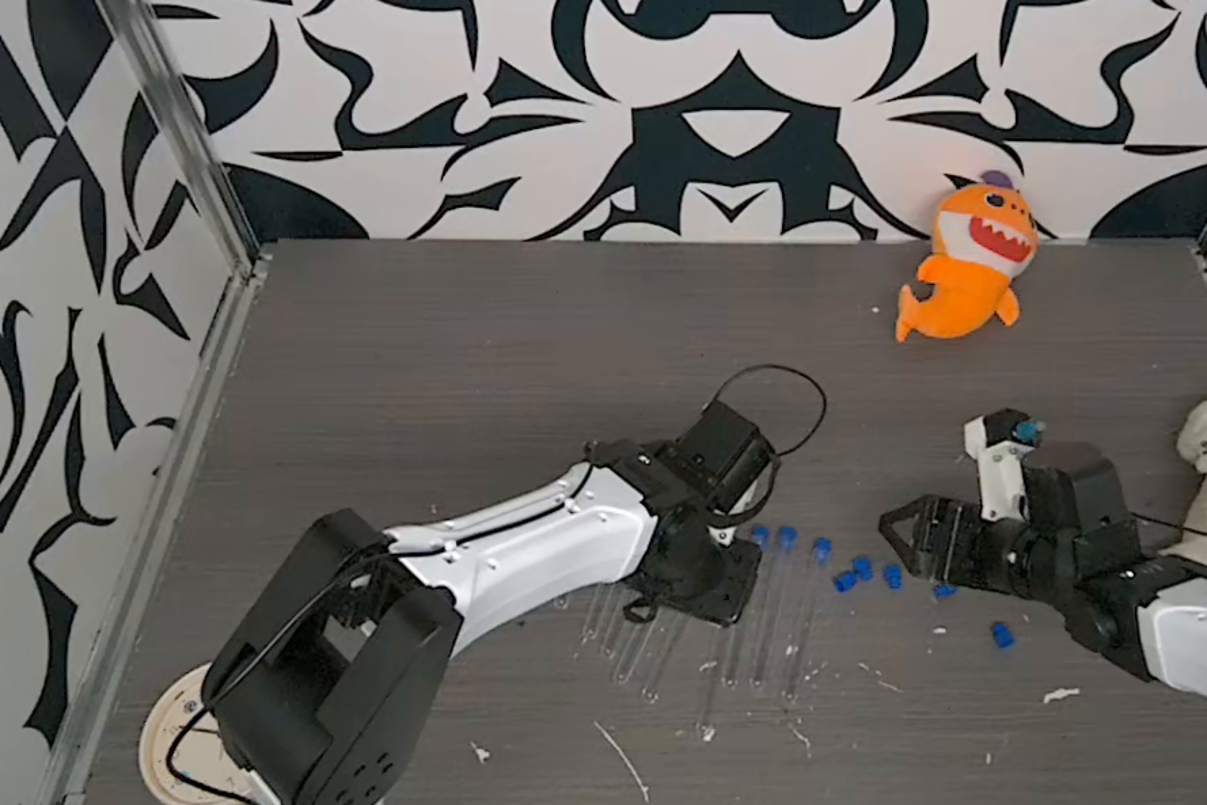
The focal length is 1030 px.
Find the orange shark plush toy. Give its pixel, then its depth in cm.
(985, 234), 114.2 cm
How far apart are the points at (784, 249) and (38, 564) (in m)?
0.854
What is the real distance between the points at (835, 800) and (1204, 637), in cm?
36.0
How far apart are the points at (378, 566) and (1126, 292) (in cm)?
100.7
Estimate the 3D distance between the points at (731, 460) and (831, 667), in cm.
28.1
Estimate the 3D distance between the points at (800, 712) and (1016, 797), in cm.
18.5
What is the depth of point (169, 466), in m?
1.102
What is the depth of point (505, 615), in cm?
55.5
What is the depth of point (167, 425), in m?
1.138
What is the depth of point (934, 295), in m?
1.145
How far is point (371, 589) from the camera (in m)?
0.520
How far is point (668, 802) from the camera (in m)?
0.832
